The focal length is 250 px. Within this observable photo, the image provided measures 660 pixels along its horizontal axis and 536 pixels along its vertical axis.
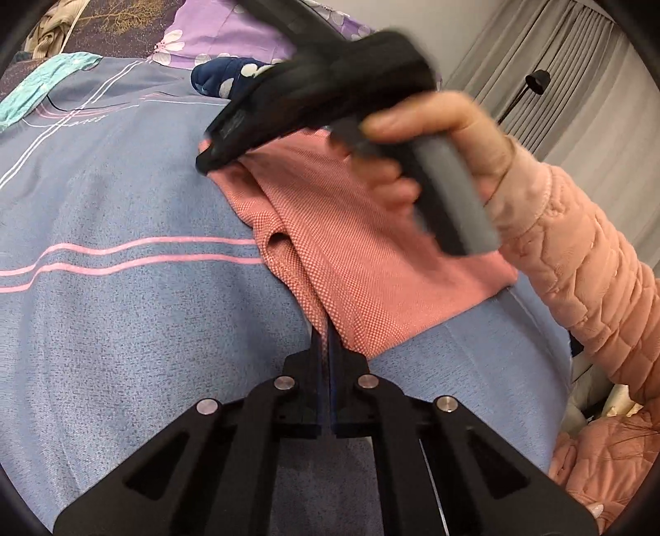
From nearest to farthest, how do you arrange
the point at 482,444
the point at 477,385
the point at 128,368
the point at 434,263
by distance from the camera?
the point at 482,444
the point at 128,368
the point at 477,385
the point at 434,263

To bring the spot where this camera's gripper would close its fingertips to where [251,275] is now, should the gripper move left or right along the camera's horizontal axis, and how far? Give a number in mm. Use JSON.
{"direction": "left", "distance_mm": 38}

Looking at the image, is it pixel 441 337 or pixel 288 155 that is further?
pixel 288 155

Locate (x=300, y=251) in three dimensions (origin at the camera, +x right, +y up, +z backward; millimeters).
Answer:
(-13, 9, -129)

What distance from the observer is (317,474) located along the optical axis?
73 mm

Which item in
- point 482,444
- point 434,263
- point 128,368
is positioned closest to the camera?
point 482,444

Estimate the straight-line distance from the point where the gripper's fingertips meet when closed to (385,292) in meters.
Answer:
0.042

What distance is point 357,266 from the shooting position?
5.81 inches

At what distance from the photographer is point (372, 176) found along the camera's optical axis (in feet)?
0.402

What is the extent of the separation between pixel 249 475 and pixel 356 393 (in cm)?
4.5

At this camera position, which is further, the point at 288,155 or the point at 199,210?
the point at 288,155

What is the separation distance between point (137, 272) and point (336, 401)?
0.337ft

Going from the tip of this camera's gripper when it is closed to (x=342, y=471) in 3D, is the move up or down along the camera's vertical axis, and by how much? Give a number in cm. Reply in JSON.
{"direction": "down", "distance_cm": 4.6}

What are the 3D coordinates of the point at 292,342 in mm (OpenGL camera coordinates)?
(-15, -33, -110)

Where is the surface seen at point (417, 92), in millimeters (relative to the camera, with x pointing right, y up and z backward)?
(43, 84, -94)

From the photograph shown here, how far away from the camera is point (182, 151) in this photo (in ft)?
0.555

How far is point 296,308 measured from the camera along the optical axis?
124mm

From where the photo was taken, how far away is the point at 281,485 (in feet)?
0.215

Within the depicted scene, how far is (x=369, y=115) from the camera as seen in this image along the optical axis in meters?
0.106

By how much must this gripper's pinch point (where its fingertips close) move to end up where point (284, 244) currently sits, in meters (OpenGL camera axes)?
(-0.023, 0.048, -0.007)

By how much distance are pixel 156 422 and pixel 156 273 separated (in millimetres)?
67

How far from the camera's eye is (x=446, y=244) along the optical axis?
0.415 feet

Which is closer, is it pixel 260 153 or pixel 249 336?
pixel 249 336

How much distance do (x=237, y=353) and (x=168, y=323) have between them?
0.032 m

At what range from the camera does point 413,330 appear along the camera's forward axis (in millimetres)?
137

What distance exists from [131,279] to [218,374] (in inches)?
2.38

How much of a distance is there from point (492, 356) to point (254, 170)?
0.735ft
